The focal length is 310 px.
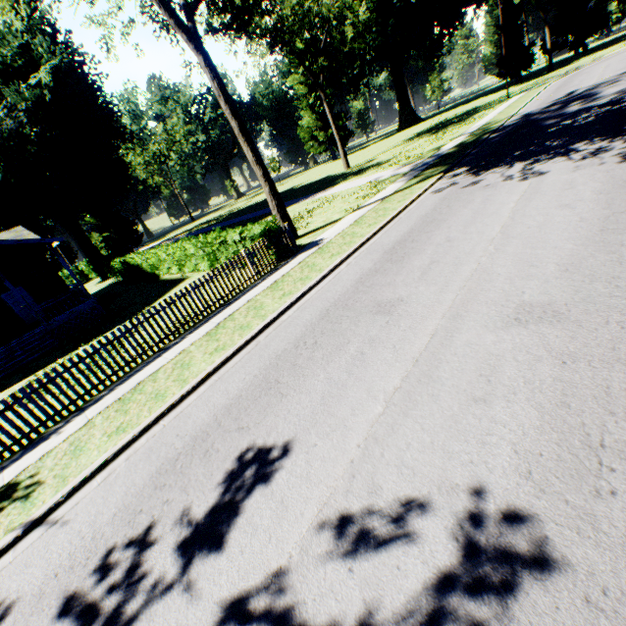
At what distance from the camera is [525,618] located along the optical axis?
2321mm

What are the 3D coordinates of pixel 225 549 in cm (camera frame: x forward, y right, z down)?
(363, -102, 274)

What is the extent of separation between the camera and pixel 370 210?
14881 millimetres

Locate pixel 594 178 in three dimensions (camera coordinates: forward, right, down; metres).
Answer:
(8.56, 7.67, -3.68)

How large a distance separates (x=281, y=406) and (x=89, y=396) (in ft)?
21.3

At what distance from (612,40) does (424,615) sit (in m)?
89.7

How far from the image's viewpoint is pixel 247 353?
7.57 meters

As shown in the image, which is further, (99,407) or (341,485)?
(99,407)

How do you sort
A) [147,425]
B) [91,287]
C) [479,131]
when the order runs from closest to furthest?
[147,425] → [479,131] → [91,287]

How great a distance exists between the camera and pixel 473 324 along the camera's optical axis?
534 cm

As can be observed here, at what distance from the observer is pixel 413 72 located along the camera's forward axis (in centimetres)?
7898

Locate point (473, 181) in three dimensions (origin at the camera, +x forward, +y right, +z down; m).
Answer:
(12.89, 6.59, -5.42)

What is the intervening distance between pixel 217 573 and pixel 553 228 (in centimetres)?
880

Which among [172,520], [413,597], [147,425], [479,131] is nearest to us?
[413,597]

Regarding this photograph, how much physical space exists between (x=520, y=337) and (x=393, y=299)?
2784 millimetres

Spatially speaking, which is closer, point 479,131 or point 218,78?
point 218,78

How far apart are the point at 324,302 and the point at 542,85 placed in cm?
4309

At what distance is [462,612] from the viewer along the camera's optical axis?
2.47 metres

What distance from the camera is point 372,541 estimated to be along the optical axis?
3.14m

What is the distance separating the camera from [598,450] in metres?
3.05

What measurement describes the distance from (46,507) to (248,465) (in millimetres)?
3828

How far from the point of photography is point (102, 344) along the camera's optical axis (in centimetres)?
880

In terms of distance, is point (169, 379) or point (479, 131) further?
point (479, 131)
